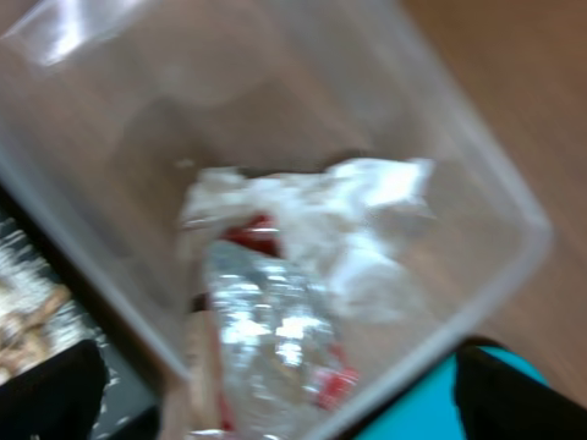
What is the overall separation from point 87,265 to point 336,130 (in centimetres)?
20.3

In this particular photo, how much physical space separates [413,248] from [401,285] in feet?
0.094

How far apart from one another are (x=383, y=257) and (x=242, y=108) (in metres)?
0.148

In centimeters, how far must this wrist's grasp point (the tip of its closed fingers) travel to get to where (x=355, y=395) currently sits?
23.3

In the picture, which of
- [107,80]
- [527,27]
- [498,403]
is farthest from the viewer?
[527,27]

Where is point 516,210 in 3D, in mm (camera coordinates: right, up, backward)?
(168, 7, -302)

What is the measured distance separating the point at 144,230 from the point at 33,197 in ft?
0.264

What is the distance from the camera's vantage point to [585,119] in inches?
11.86

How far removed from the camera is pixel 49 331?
0.270 m

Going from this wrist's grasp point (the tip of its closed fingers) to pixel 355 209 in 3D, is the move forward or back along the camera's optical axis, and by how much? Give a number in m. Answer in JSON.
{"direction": "forward", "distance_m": 0.182}

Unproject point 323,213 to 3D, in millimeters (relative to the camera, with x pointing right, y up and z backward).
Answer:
(20, 5, -272)

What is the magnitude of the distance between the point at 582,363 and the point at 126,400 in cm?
34.8

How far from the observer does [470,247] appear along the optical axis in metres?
0.301

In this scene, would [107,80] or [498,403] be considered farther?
[107,80]

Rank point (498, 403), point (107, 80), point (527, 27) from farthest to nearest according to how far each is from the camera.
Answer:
point (527, 27) > point (107, 80) > point (498, 403)

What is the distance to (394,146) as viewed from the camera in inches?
11.45

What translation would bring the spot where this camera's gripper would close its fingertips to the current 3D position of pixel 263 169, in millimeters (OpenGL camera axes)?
(-18, 70, -189)

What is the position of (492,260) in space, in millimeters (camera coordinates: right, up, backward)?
(150, -31, -303)

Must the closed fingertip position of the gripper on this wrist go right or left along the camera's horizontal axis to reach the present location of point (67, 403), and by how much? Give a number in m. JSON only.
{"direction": "left", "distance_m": 0.041}

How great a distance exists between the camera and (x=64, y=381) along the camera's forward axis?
0.249 ft

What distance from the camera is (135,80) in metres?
0.273

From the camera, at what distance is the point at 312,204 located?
27.1cm

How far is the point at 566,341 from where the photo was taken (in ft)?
1.023

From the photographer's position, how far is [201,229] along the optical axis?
273mm

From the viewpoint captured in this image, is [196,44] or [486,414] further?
[196,44]

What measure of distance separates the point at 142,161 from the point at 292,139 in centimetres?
10.7
